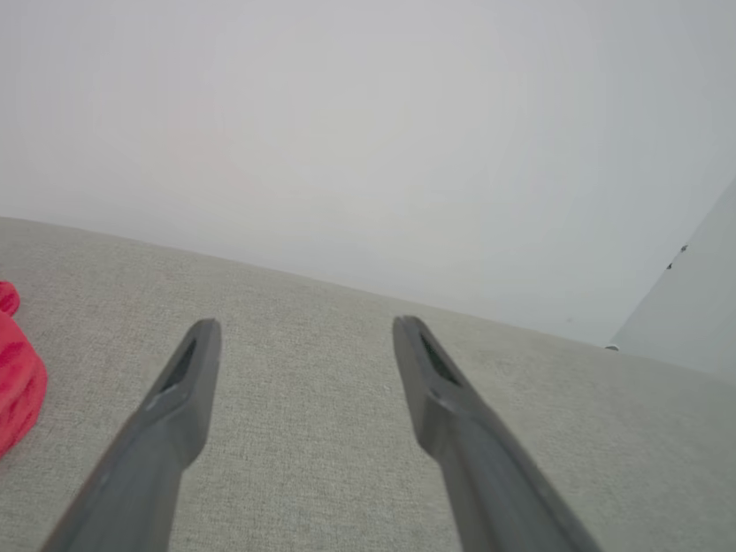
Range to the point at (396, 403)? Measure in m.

0.326

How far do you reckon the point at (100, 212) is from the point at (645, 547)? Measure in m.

0.625

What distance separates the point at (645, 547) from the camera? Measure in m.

0.294

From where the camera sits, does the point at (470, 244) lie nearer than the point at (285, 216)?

No

